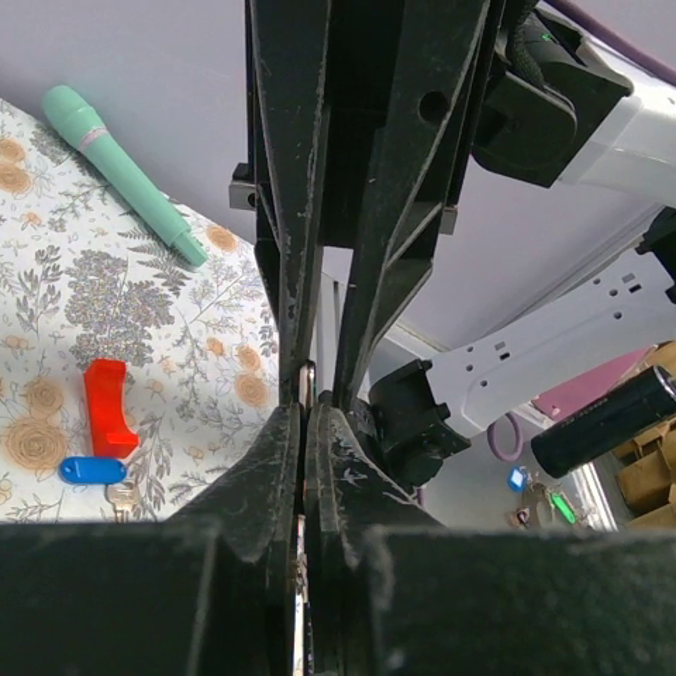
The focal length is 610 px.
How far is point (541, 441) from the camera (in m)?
0.89
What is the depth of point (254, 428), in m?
0.57
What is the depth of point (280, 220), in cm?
15.5
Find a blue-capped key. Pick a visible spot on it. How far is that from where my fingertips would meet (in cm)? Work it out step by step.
Where the fingertips would meet: at (310, 420), depth ≈ 14.9 cm
Blue-capped key: at (82, 471), depth ≈ 43.1 cm
Ahead = object depth - fingertip depth = 43.1 - 14.9 = 28.2 cm
Right of the fingertips ≈ -16.7 cm
Down from the fingertips ≈ 7.2 cm
Distance = sqrt(ahead^2 + right^2 + down^2) = sqrt(28.2^2 + (-16.7)^2 + 7.2^2) = 33.6 cm
